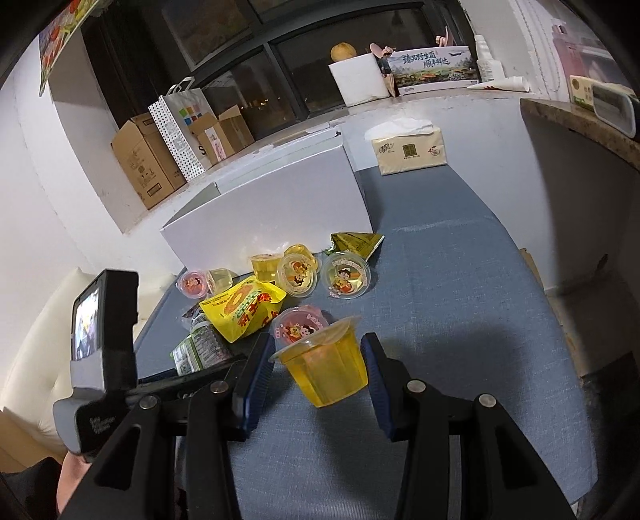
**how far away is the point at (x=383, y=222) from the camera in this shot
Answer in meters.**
0.311

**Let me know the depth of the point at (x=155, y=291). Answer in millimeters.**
821

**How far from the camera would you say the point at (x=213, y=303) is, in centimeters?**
29.6

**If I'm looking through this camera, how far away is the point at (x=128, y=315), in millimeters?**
114

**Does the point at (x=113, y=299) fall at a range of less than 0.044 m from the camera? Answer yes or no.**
no

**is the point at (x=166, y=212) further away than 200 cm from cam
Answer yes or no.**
no

